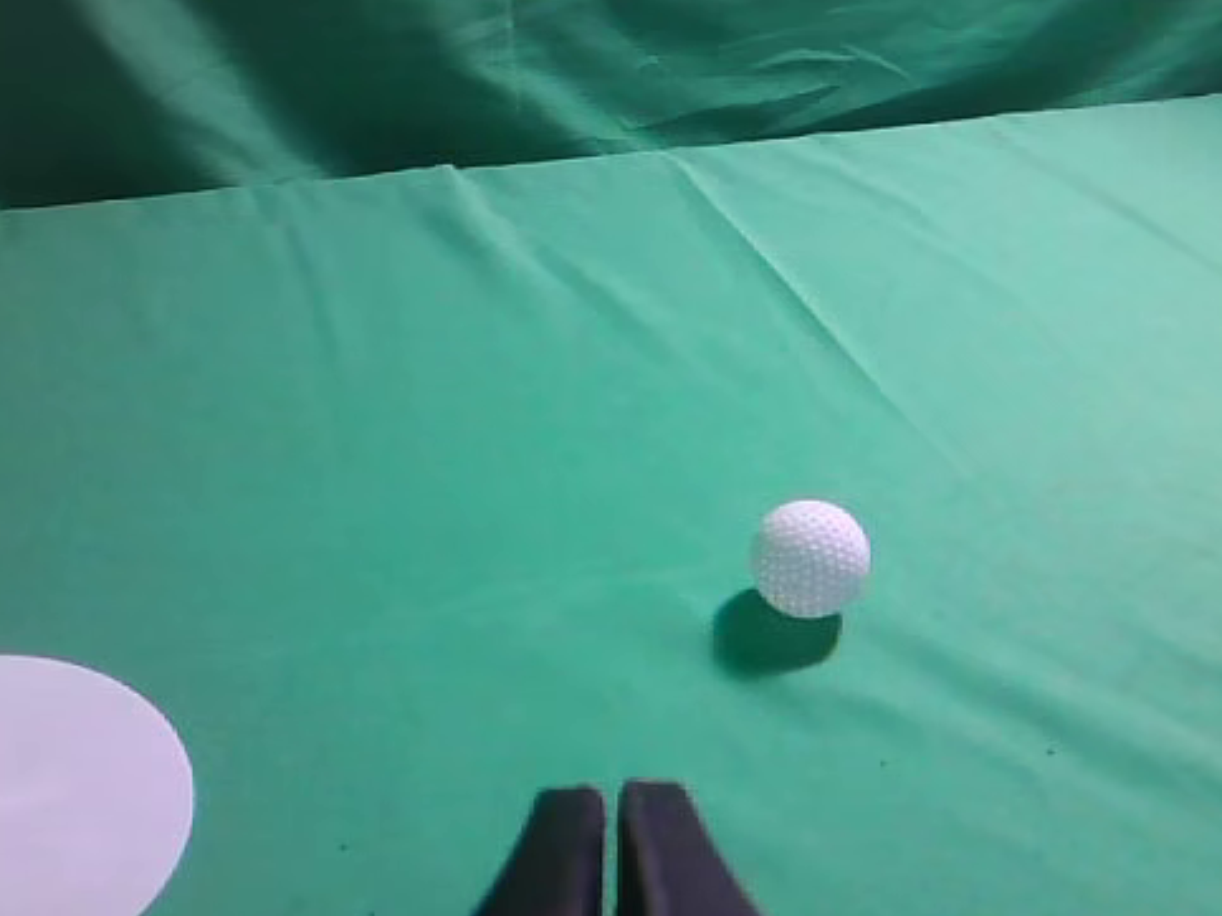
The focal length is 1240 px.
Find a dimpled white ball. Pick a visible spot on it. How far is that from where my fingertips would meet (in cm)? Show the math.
Where the fingertips would meet: pixel (621, 880), depth ≈ 12.0 cm
Dimpled white ball: pixel (813, 555), depth ≈ 39.7 cm
Forward = object depth − fingertip depth = 39.7 − 12.0 = 27.7 cm
Right of the fingertips ≈ 6.7 cm
Down from the fingertips ≈ -3.1 cm
Straight-line distance = √(forward² + right² + down²) = √(27.7² + 6.7² + (-3.1)²) = 28.7 cm
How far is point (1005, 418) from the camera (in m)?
0.52
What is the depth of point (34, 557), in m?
0.43
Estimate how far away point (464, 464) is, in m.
0.48
